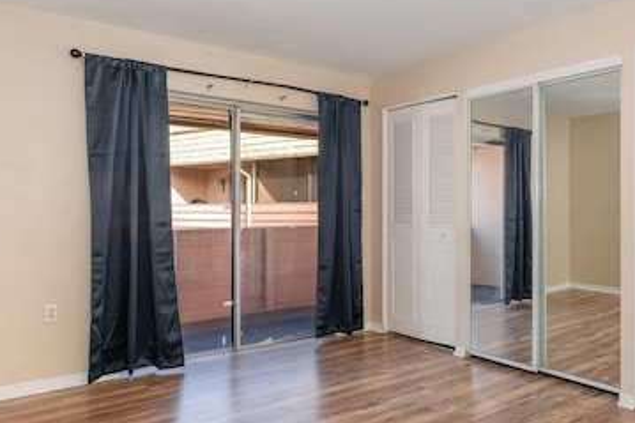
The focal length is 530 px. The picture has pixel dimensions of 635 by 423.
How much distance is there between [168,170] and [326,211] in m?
1.45

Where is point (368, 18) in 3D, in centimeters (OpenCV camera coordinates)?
(37, -132, 360)

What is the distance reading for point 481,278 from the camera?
421 cm

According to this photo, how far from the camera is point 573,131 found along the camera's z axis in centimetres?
350

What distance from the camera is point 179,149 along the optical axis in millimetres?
4436

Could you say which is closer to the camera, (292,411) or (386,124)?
(292,411)

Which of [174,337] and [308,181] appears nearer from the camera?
[174,337]

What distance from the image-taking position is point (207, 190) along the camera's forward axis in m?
4.58

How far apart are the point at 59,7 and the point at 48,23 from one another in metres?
0.18

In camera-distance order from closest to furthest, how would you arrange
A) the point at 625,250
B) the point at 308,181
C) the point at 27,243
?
the point at 625,250 < the point at 27,243 < the point at 308,181

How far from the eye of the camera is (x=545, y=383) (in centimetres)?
347

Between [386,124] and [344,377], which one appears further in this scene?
[386,124]

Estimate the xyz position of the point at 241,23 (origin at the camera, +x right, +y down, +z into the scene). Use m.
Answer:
(-0.51, -1.32, 3.84)

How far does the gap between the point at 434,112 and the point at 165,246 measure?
8.07 ft

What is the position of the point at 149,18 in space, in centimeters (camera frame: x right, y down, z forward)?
(-112, -133, 384)

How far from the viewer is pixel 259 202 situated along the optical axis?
15.7 feet

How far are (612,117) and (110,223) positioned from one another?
11.4ft

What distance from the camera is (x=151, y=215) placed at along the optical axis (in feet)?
13.2

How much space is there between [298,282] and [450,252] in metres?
1.46

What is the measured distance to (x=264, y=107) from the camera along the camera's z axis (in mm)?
4784

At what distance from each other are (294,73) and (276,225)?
139 cm

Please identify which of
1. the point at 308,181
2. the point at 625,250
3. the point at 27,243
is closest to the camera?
the point at 625,250

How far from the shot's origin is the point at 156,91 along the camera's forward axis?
162 inches
